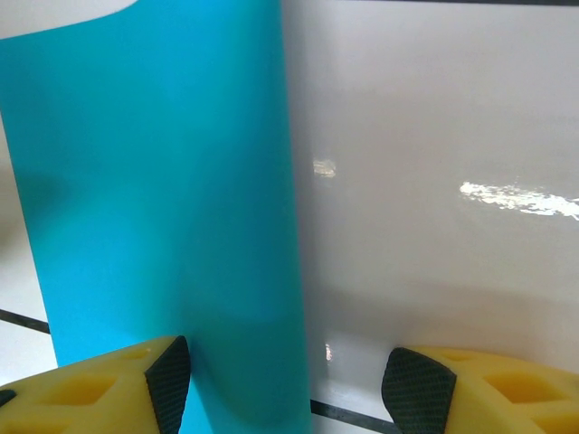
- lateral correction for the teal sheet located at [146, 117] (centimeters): left: 3.4
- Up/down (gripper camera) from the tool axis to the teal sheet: up
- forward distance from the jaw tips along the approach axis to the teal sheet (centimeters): 1.3
